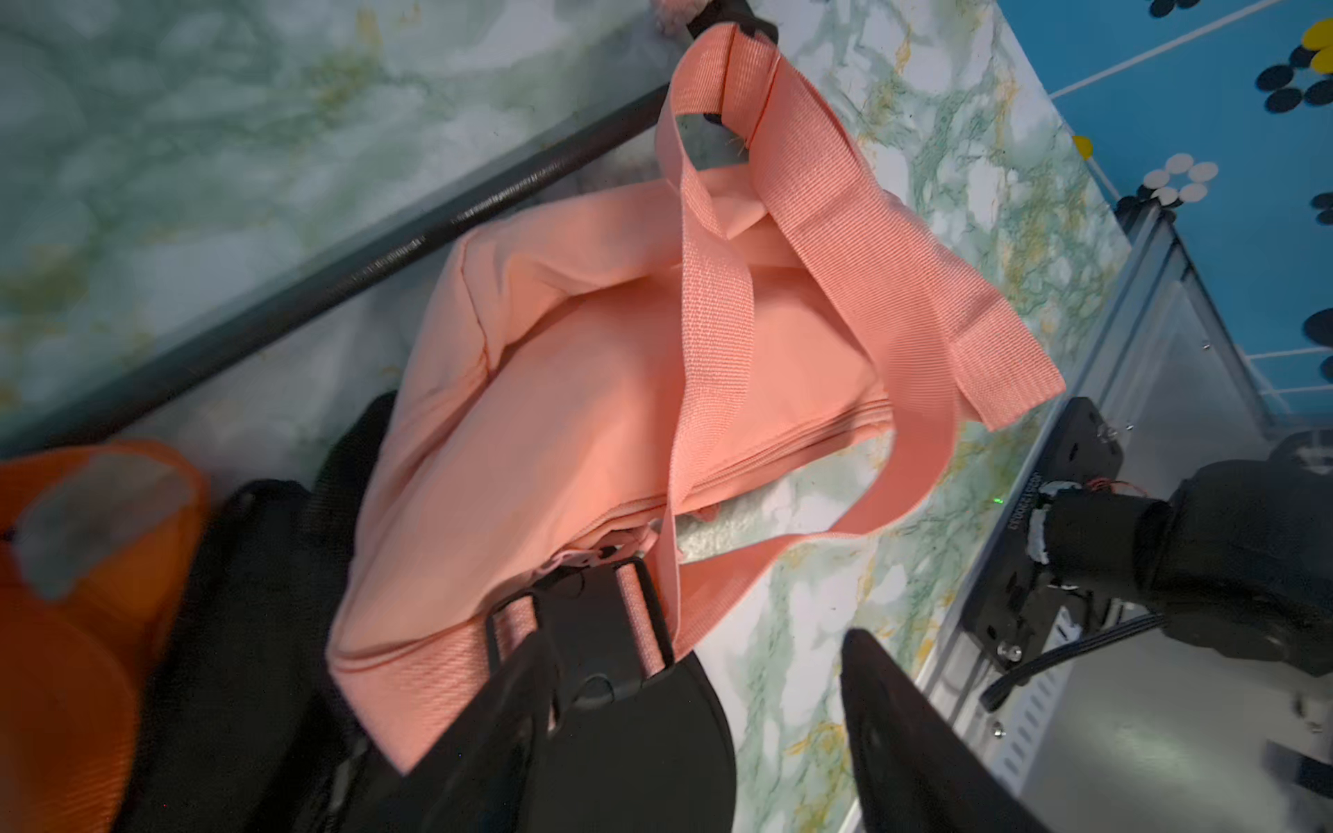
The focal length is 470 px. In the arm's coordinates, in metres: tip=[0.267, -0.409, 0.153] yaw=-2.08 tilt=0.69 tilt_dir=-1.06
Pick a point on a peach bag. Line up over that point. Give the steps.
Peach bag: at (576, 359)
Going straight down, the gripper lands at: (595, 559)
Error right in the image ≈ -0.007 m
Error up in the image ≈ 0.073 m
Image right, in the arm's axes = (cos(yaw), sin(yaw)) = (cos(-2.08), sin(-2.08)) = (-0.487, -0.873)
Image up, in the arm's axes = (-sin(yaw), cos(yaw)) = (0.873, -0.487)
Move = error right × image right + error up × image up = -0.007 × (-0.487, -0.873) + 0.073 × (0.873, -0.487) = (0.067, -0.029) m
New position = tip + move = (0.267, -0.409) + (0.067, -0.029) = (0.334, -0.438) m
Length of the move = √(0.067² + (-0.029)²) = 0.073 m
Lined up already (within 0.02 m)? 0.073 ≥ 0.02, so no
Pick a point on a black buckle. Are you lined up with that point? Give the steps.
Black buckle: at (576, 597)
Going straight down, the gripper lands at: (595, 559)
Error right in the image ≈ -0.008 m
Error up in the image ≈ -0.010 m
Image right, in the arm's axes = (cos(yaw), sin(yaw)) = (cos(-2.08), sin(-2.08)) = (-0.487, -0.873)
Image up, in the arm's axes = (-sin(yaw), cos(yaw)) = (0.873, -0.487)
Move = error right × image right + error up × image up = -0.008 × (-0.487, -0.873) + (-0.010) × (0.873, -0.487) = (-0.005, 0.012) m
New position = tip + move = (0.267, -0.409) + (-0.005, 0.012) = (0.262, -0.397) m
Length of the move = √((-0.005)² + 0.012²) = 0.013 m
Lined up (within 0.02 m)? 0.013 < 0.02, so yes
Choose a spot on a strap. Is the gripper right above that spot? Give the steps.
Strap: at (858, 241)
Going straight down, the gripper lands at: (595, 559)
Error right in the image ≈ 0.100 m
Error up in the image ≈ 0.120 m
Image right, in the arm's axes = (cos(yaw), sin(yaw)) = (cos(-2.08), sin(-2.08)) = (-0.487, -0.873)
Image up, in the arm's axes = (-sin(yaw), cos(yaw)) = (0.873, -0.487)
Move = error right × image right + error up × image up = 0.100 × (-0.487, -0.873) + 0.120 × (0.873, -0.487) = (0.056, -0.146) m
New position = tip + move = (0.267, -0.409) + (0.056, -0.146) = (0.323, -0.555) m
Length of the move = √(0.056² + (-0.146)²) = 0.156 m
Lined up (within 0.02 m)? 0.156 ≥ 0.02, so no
